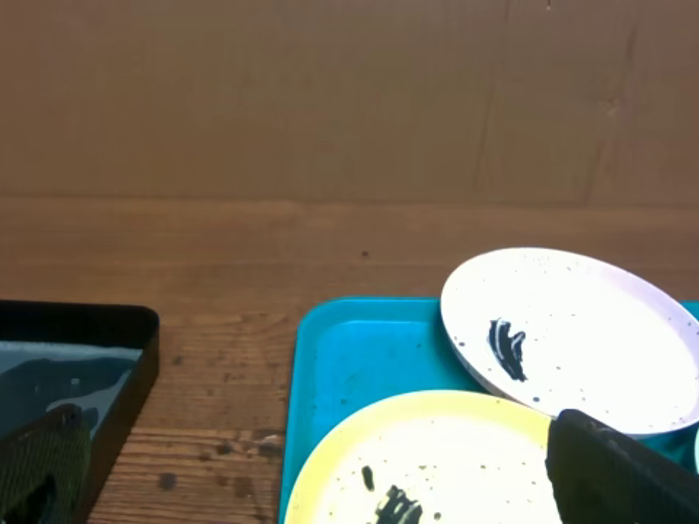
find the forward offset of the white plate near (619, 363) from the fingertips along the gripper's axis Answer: Looks like 20.4cm.
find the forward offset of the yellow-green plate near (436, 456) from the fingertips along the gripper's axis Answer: Looks like 12.5cm.
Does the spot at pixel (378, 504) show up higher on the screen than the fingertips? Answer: No.
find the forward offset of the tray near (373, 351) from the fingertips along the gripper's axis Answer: Looks like 22.2cm.
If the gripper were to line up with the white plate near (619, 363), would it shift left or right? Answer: That's right.
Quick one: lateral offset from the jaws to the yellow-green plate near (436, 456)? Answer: Estimate: 6.8cm to the right.
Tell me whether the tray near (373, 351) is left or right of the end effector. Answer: That's right.
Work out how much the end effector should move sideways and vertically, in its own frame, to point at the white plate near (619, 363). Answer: Shift 21.8cm to the right and 14.3cm down.
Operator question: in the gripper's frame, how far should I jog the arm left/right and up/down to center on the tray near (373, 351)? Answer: Shift 4.1cm to the right and 14.5cm down.
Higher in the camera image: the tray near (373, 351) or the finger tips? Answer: In the camera image, the tray near (373, 351) appears higher than the finger tips.
